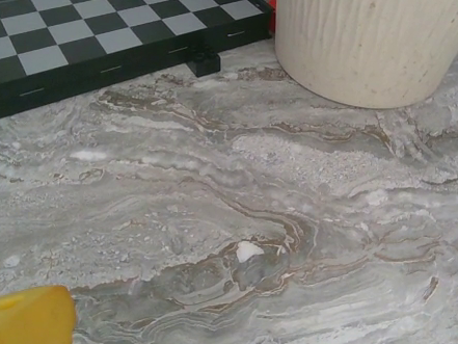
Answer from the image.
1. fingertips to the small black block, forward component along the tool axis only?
Approximately 40 cm.
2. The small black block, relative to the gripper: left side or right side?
For the small black block, it's left.
